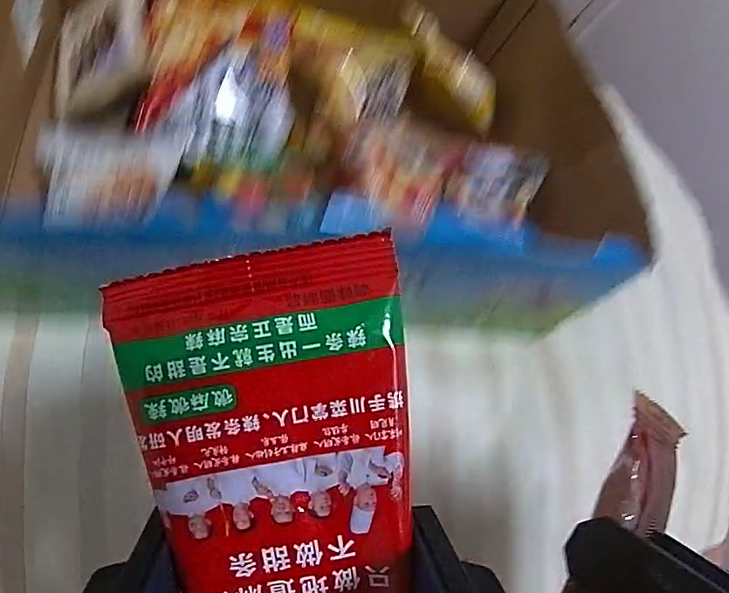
<question>Work out how far the point at (606, 454) is from the camera's viewpoint. Report lengths in cm. Digits only.</question>
<answer>31.4</answer>
<question>In three-dimensional space, how far apart are the red snack packet at (278, 482) and the cardboard box at (539, 72)? Report lengths in cm. Digits only.</question>
<answer>34.6</answer>
<question>How far is the point at (155, 20) from where the picture was taken? Report lengths in cm. Digits only.</question>
<answer>29.5</answer>
